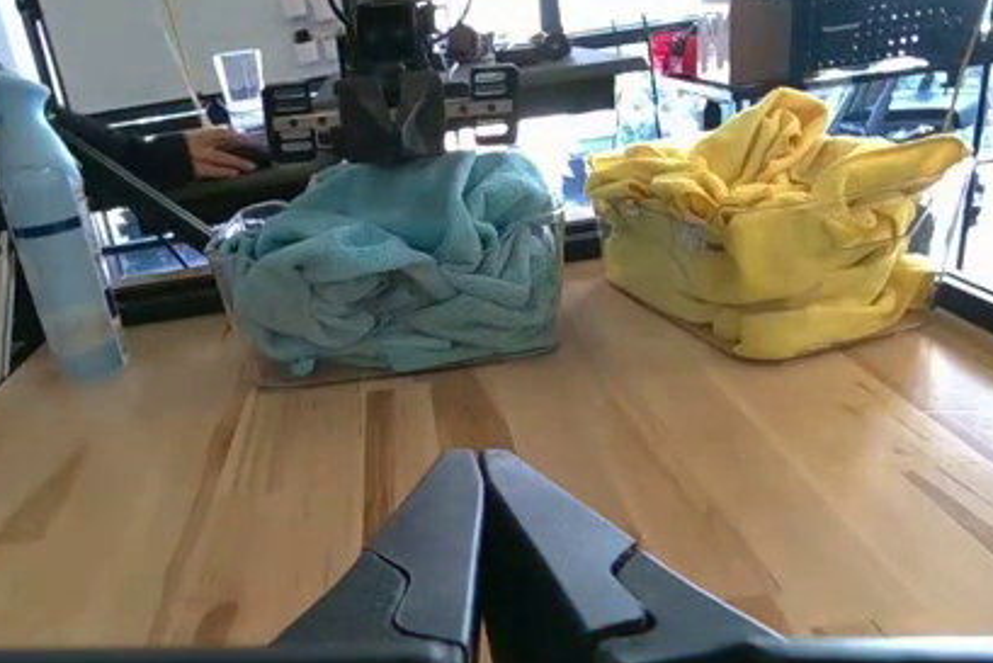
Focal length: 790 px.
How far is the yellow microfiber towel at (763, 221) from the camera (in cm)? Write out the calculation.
Physical span ≈ 23.6 cm
Edges: (593, 171), (935, 272)
Apparent span = sqrt((935 - 593)^2 + (272 - 171)^2) = 357 px
Distance from the camera = focal length * physical span / apparent span = 790 * 23.6 / 357 = 52.2 cm
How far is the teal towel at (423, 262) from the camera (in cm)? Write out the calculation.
Physical span ≈ 23.2 cm
Edges: (225, 285), (558, 248)
Apparent span = sqrt((558 - 225)^2 + (285 - 248)^2) = 335 px
Distance from the camera = focal length * physical span / apparent span = 790 * 23.2 / 335 = 54.7 cm
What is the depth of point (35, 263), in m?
0.60
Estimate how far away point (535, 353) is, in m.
0.57
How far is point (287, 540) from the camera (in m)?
0.40
